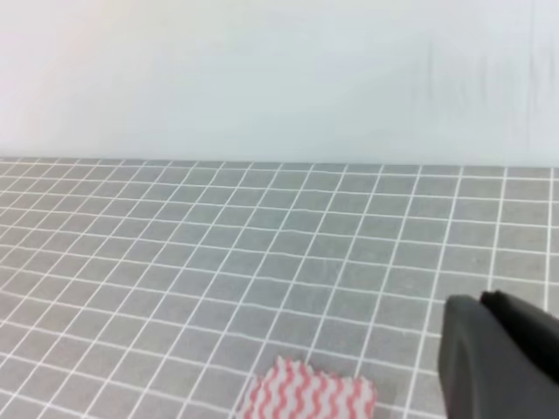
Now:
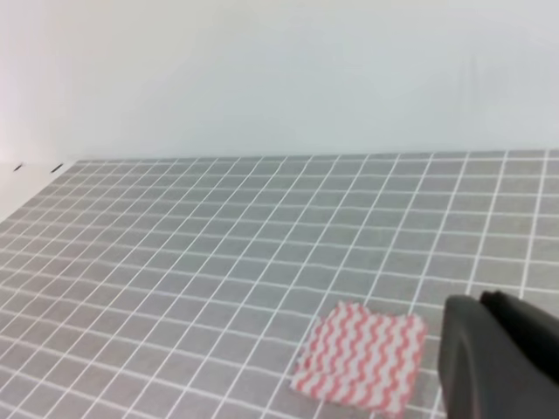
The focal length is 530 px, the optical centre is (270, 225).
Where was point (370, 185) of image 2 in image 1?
[315, 203]
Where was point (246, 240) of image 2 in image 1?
[175, 269]
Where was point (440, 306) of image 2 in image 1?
[391, 362]
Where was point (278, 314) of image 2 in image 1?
[208, 370]
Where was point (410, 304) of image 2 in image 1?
[357, 359]
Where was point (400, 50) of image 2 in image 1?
[347, 53]
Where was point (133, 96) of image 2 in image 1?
[43, 89]
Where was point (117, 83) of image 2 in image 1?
[23, 74]
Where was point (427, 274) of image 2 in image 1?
[376, 321]
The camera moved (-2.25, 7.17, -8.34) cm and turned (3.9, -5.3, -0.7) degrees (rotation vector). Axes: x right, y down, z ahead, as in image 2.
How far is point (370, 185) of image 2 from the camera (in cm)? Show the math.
Same point in image 1: (315, 203)
Lens distortion: small
Without the rotation = (315, 203) rotated by (-3.9, 5.3, 0.7) degrees = (365, 240)
Disparity in y = 240 - 185 = 55 px
Pixels from centre = 240 - 225 = 15 px
Depth = (focal length · move down - pixels from centre · move ahead) / disparity = (530 · 7.17 - 15 · (-8.34)) / 55 = (3800.1 - (-125.1)) / 55 = 3925.2 / 55 = 71.4 cm
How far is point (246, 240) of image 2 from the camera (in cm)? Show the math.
Same point in image 1: (175, 269)
Lens distortion: small
Without the rotation = (175, 269) rotated by (-3.9, 5.3, 0.7) degrees = (224, 304)
Disparity in y = 304 - 240 = 64 px
Pixels from centre = 304 - 225 = 79 px
Depth = (focal length · move down - pixels from centre · move ahead) / disparity = (530 · 7.17 - 79 · (-8.34)) / 64 = (3800.1 - (-658.86)) / 64 = 4458.96 / 64 = 69.7 cm
